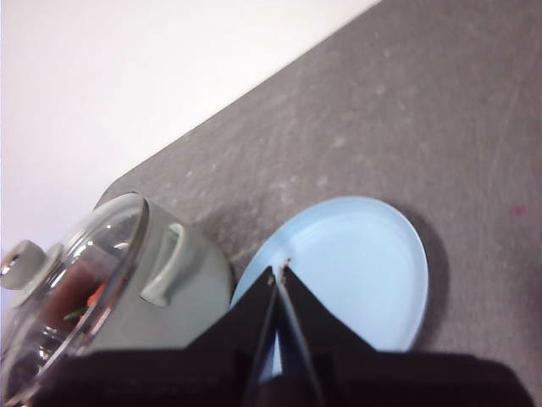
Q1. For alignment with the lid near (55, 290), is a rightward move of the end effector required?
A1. nope

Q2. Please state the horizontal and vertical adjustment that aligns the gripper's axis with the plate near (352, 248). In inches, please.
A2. right by 2.8in; down by 3.9in

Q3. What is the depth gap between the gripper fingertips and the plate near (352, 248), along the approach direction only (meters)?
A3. 0.206m

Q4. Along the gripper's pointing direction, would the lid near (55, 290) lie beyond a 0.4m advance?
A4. nope

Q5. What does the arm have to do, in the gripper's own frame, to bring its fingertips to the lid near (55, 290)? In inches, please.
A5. left by 9.7in; down by 6.8in; forward by 9.7in

